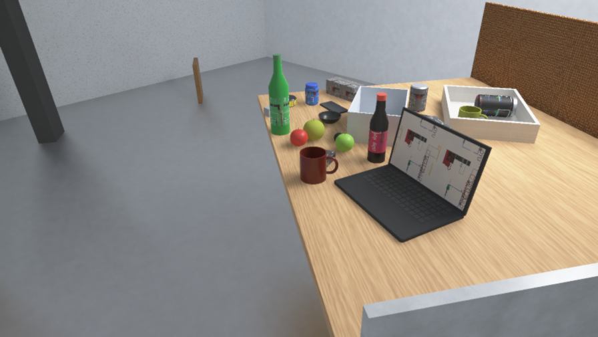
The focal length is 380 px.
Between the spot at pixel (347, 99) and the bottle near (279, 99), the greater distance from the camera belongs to the spot at pixel (347, 99).
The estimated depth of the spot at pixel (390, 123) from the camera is 1.35 m.
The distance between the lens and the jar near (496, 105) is 1.55 m.
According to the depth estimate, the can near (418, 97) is 1.64 m from the camera.
